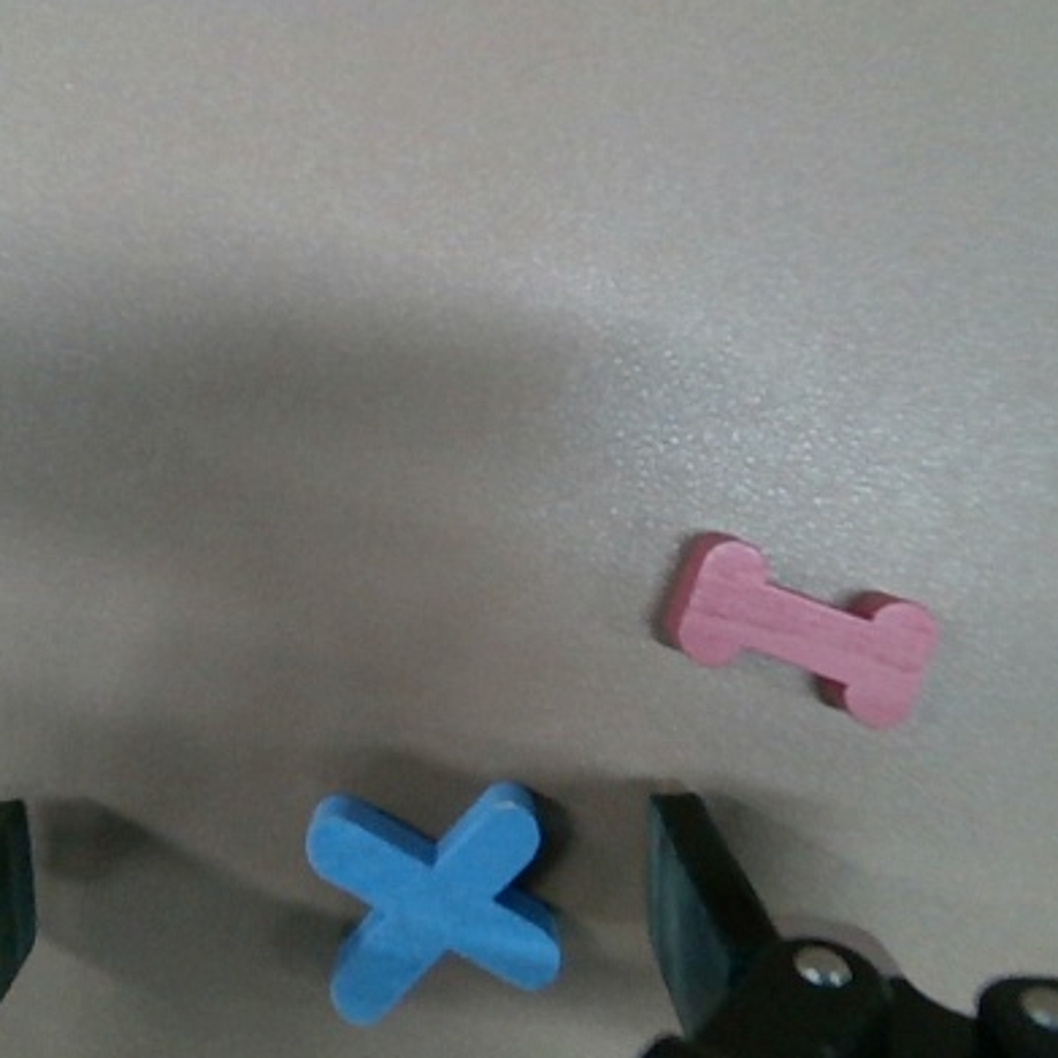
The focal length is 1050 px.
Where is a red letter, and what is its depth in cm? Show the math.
Pixel: (802, 626)
Opposite edges: (668, 582), (925, 676)
Apparent size = √((925 - 668)² + (676 - 582)²) = 274 px
True size ≈ 3.6 cm
Depth = focal length · true size / apparent size = 1050 · 3.6 / 274 = 13.8 cm
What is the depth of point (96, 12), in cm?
14.6
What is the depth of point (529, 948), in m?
0.14
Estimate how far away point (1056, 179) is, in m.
0.14
